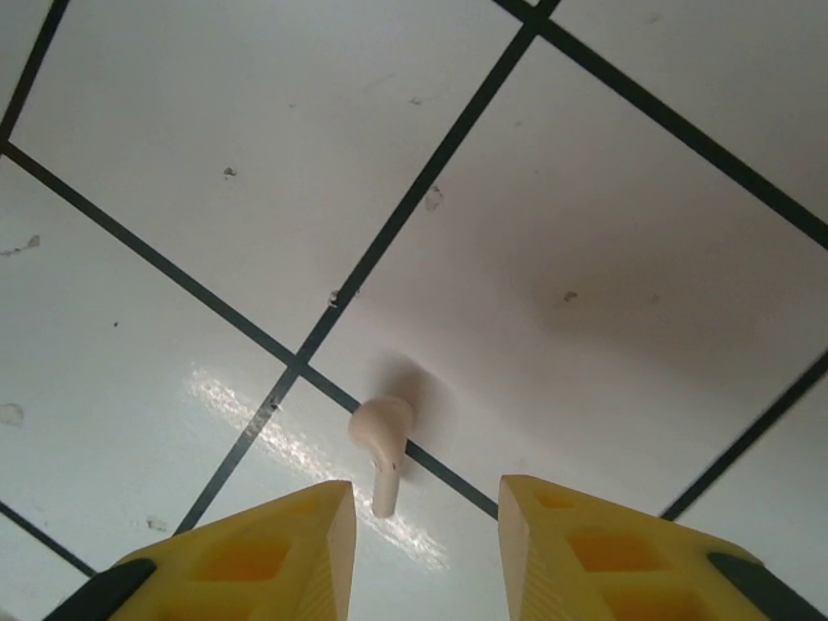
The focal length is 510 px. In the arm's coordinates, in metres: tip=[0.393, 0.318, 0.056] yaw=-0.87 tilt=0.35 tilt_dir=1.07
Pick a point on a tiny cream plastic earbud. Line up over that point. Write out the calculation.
Tiny cream plastic earbud: pixel (381, 426)
Going straight down, the gripper lands at: (443, 426)
Offset right in the image ≈ -0.014 m
Offset up in the image ≈ 0.004 m
Image right, in the arm's axes = (cos(yaw), sin(yaw)) = (cos(-0.87), sin(-0.87)) = (0.645, -0.764)
Image up, in the arm's axes = (-sin(yaw), cos(yaw)) = (0.764, 0.645)
Move = offset right * image right + offset up * image up = -0.014 * (0.645, -0.764) + 0.004 * (0.764, 0.645) = (-0.006, 0.013) m
Target = tip + move = (0.393, 0.318) + (-0.006, 0.013) = (0.387, 0.331) m
Length of the move = sqrt((-0.006)^2 + 0.013^2) = 0.014 m
Lined up before the move (within 0.02 m)? 0.014 < 0.02, so yes
